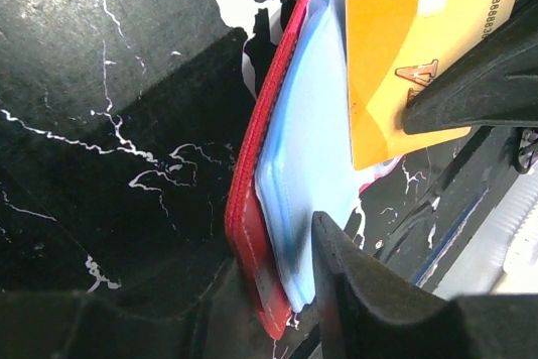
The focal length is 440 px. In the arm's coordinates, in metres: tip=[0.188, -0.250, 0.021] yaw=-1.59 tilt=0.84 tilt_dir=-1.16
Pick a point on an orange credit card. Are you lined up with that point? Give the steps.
Orange credit card: pixel (421, 13)
Where the gripper would land if lowered straight down: (261, 206)
Offset right in the image ≈ 0.045 m
Offset up in the image ≈ 0.064 m
Image right, in the arm's axes = (cos(yaw), sin(yaw)) = (cos(-1.59), sin(-1.59)) = (-0.019, -1.000)
Image up, in the arm's axes = (-sin(yaw), cos(yaw)) = (1.000, -0.019)
Move = offset right × image right + offset up × image up = 0.045 × (-0.019, -1.000) + 0.064 × (1.000, -0.019) = (0.063, -0.046) m
Target = tip + move = (0.188, -0.250) + (0.063, -0.046) = (0.251, -0.296) m
Distance to move = √(0.063² + (-0.046)²) = 0.078 m
Lined up (within 0.02 m)? 0.078 ≥ 0.02, so no
